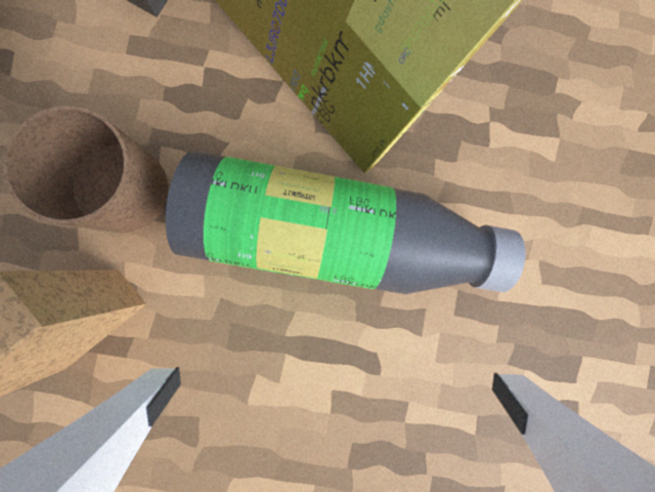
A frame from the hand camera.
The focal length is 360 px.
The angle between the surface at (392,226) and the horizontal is 7 degrees.
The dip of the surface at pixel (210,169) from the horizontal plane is 33 degrees.
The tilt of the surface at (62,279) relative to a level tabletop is 90 degrees.
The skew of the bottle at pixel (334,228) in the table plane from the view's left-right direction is 10 degrees.
